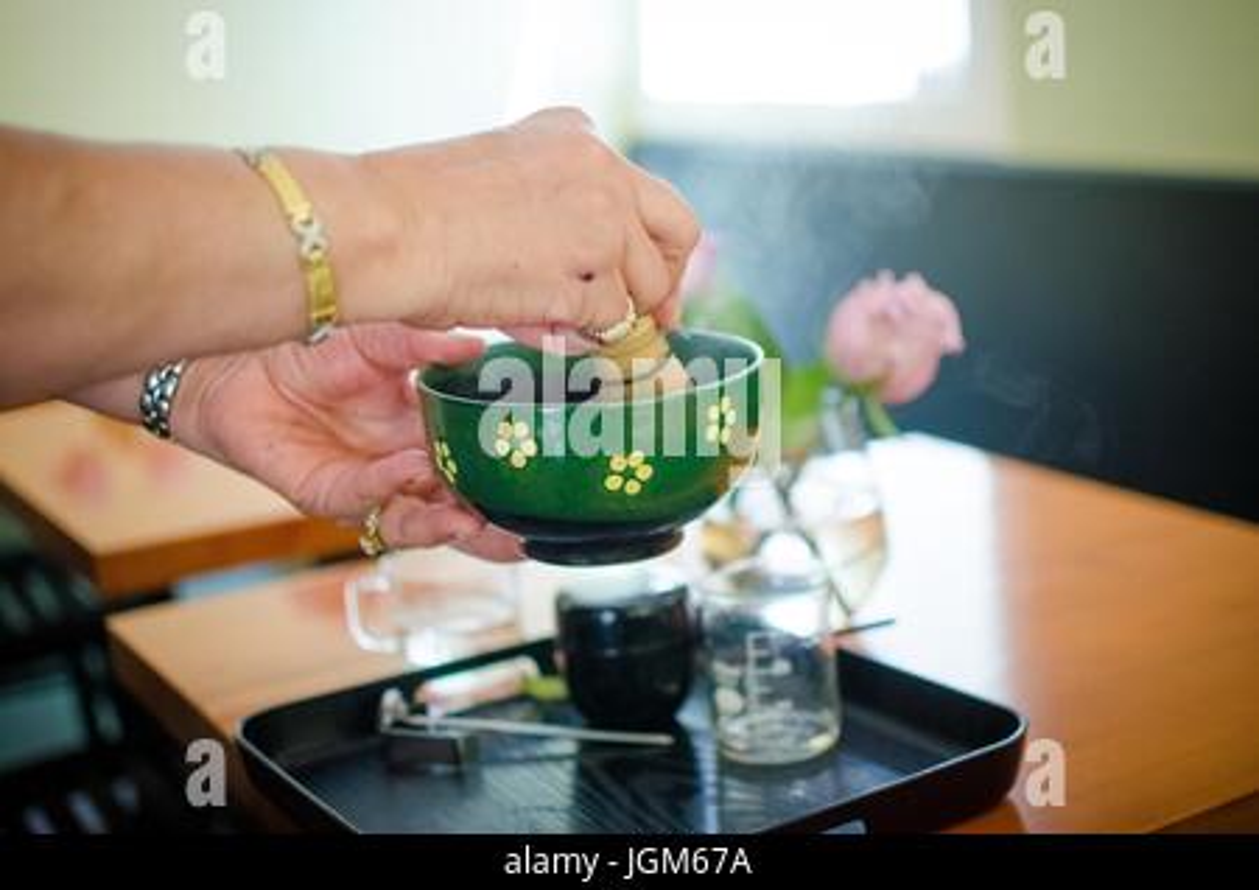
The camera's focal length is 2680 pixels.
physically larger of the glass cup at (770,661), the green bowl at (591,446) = The green bowl
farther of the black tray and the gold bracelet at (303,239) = The black tray
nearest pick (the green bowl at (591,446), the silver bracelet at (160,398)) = The green bowl
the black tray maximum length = 0.318 meters
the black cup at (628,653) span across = 0.067 meters
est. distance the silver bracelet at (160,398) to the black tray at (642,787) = 0.261 meters
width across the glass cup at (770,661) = 0.054 meters
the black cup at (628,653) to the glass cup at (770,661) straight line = 0.062 meters
